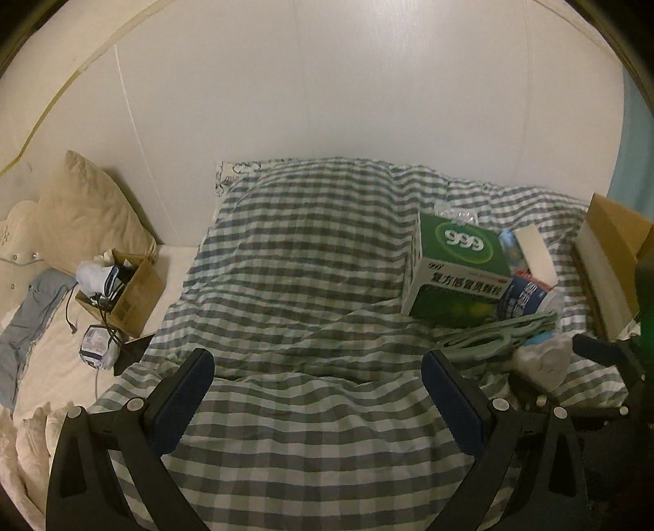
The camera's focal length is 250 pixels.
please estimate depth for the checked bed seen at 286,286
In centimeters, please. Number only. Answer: 26.7
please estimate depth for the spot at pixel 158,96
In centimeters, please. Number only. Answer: 31.2
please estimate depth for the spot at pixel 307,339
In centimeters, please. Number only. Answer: 21.5
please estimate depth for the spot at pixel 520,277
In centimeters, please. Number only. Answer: 18.8
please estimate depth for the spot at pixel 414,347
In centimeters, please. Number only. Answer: 20.3
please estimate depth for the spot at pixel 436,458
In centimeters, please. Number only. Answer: 10.7
